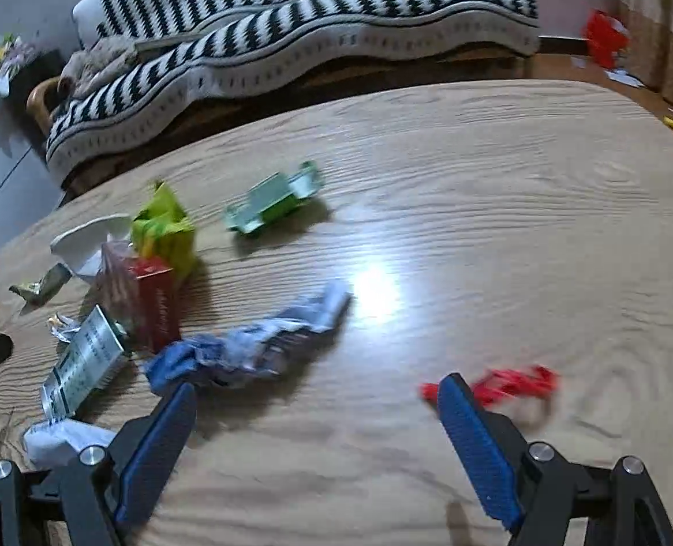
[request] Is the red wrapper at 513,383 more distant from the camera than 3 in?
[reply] yes
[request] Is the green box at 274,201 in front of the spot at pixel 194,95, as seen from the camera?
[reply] yes
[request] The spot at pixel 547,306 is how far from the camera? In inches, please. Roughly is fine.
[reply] The camera is 7 in from the spot at pixel 547,306.
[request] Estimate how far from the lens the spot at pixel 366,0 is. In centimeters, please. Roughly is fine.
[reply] It's roughly 76 cm from the lens.
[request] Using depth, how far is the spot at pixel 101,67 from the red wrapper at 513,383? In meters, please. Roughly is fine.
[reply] I get 1.58 m.
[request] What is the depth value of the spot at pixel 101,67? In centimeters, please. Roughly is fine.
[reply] Roughly 100 cm.
